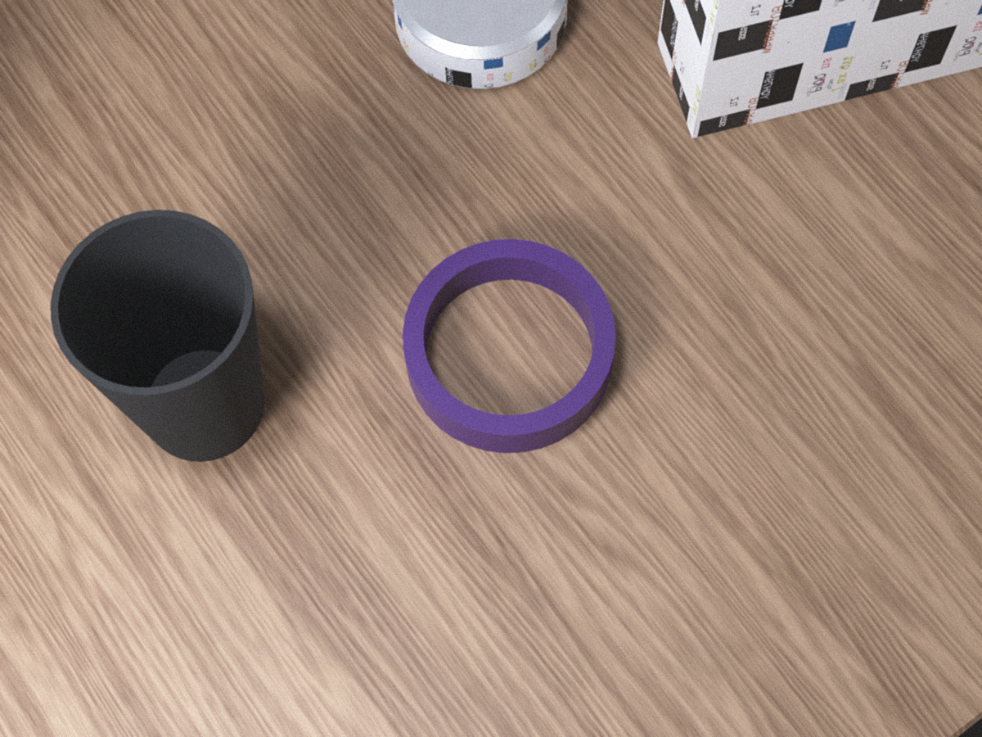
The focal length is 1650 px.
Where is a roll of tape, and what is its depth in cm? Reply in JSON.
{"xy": [520, 268], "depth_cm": 75.4}
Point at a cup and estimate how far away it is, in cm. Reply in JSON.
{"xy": [165, 330], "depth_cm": 72.8}
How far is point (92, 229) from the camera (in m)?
0.780
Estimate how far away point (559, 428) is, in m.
0.721
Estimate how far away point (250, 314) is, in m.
0.637
